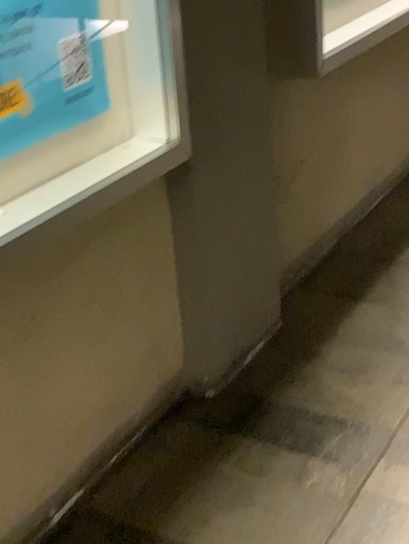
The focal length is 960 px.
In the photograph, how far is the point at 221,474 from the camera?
2333 millimetres

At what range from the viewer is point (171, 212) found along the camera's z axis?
7.95 feet

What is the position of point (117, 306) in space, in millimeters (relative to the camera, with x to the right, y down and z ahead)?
(-211, 85, 2329)

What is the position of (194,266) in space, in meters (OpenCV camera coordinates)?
(-0.03, -0.01, 2.50)

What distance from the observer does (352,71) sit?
3430 mm

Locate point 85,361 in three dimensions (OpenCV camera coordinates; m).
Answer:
(-0.28, 0.21, 2.25)

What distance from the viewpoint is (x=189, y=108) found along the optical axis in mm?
2334

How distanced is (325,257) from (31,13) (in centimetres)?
181

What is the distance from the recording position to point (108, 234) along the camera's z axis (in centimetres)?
225

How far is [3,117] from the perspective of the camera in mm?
1779

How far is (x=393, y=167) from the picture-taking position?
4004 mm

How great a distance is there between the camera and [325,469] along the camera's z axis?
91.0 inches

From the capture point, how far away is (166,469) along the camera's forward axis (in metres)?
2.36
